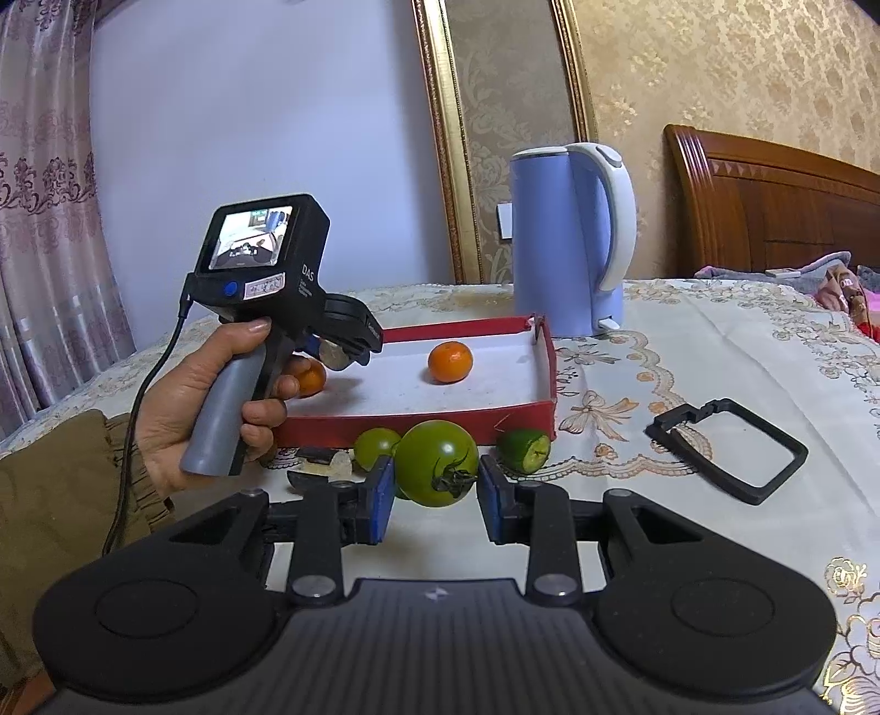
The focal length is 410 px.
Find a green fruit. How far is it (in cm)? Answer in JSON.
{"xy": [523, 450], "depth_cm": 26.4}
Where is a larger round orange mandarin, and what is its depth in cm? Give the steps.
Pixel: (450, 361)
Opposite edges: (428, 362), (472, 362)
Apparent size = 472 - 428 = 44 px
True size ~ 4.4 cm
Distance from the camera = focal length * true size / apparent size = 410 * 4.4 / 44 = 41.0 cm
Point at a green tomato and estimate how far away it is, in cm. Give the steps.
Pixel: (435, 457)
Opposite edges: (436, 420), (436, 506)
Apparent size = 506 - 420 = 86 px
True size ~ 3.0 cm
Distance from the camera = focal length * true size / apparent size = 410 * 3.0 / 86 = 14.3 cm
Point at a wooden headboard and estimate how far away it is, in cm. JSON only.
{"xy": [762, 204], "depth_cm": 83.5}
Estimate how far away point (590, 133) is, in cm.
86.7
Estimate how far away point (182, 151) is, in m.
1.004
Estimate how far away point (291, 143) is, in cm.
100.5
